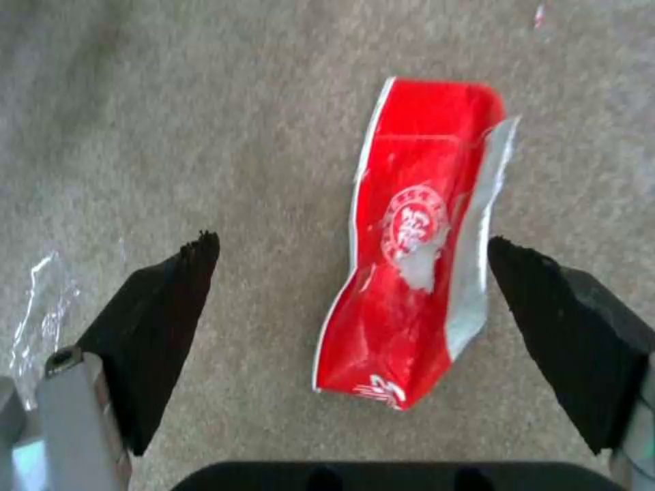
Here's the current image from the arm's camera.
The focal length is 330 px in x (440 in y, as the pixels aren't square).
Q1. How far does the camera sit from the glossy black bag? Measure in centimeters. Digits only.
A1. Not found

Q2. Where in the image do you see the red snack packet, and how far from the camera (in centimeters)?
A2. <410, 246>, 18.8 cm

